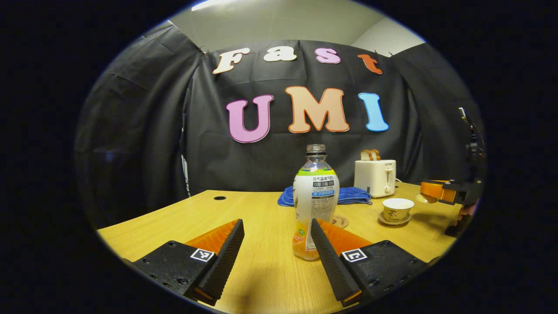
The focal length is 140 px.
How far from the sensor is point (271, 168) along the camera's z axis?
802 mm

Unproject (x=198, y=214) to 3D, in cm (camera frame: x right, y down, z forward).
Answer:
(-27.5, 20.6, 37.5)

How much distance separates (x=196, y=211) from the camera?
1.316 ft

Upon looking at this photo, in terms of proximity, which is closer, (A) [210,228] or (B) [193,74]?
(A) [210,228]

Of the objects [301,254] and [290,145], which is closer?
[301,254]

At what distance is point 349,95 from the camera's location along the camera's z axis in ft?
2.471

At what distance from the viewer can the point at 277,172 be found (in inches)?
31.53

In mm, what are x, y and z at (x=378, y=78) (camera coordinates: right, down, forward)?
(774, -734, 718)

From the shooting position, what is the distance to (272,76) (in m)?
0.774

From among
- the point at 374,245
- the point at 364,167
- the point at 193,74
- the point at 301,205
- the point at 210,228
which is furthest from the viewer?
the point at 193,74

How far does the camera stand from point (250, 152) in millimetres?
806

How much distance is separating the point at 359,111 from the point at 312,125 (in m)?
0.348

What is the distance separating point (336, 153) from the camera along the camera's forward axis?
77.6 centimetres

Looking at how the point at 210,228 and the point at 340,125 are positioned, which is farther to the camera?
the point at 340,125

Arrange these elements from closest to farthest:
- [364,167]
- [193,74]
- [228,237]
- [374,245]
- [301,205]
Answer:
[374,245], [228,237], [301,205], [364,167], [193,74]

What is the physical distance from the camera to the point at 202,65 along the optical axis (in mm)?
765

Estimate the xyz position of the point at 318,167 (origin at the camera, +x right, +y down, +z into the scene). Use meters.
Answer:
(0.047, 0.011, 0.169)

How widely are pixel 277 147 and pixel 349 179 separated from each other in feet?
1.614

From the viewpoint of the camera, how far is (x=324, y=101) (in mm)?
754

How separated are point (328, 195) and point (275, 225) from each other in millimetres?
249

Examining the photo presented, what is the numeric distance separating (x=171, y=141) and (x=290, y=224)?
2.589 ft

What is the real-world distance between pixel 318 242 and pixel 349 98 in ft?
3.082

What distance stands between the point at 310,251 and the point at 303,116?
74.2cm
